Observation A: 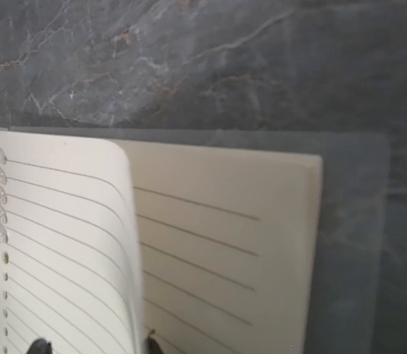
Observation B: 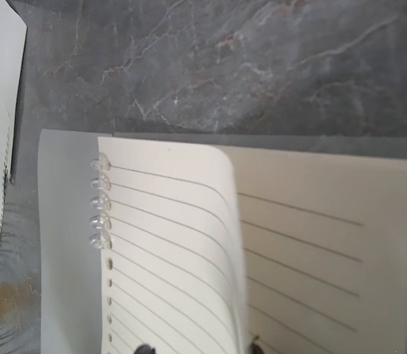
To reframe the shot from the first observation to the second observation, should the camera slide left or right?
left

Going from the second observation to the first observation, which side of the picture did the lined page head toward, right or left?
left

